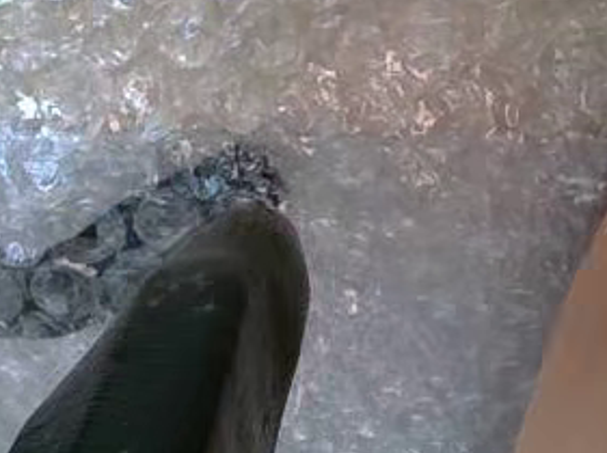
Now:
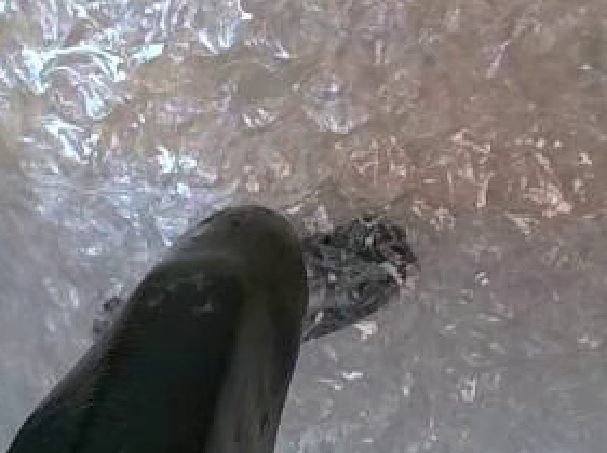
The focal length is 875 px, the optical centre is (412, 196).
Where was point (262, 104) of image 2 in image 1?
[115, 45]
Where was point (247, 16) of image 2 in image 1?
out of view
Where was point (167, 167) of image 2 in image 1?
[29, 113]
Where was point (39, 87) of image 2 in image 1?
out of view
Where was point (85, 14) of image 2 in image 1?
out of view
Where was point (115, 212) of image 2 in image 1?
out of view
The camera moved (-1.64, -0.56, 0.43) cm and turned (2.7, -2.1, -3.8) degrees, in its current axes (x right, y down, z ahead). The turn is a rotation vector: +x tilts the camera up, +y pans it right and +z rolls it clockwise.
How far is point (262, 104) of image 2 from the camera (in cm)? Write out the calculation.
Match in image 1: (115, 45)
Lens distortion: small
Corrected for the turn = (115, 45) rotated by (-2.7, 2.1, 3.8) degrees = (161, 71)
Parallax in x = 161 - 262 = -101 px
Pixels from centre = 161 - 412 = -251 px
Depth = (focal length × move right - pixels from centre × move ahead) / parallax = (875 × (-1.64) - (-251) × 0.43) / (-101) = (-1435 - (-107.93)) / (-101) = -1327.07 / (-101) = 13.1 cm
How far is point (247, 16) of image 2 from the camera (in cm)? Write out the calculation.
Match in image 1: out of view, so can't triangulate
Depth ≈ 12.4 cm
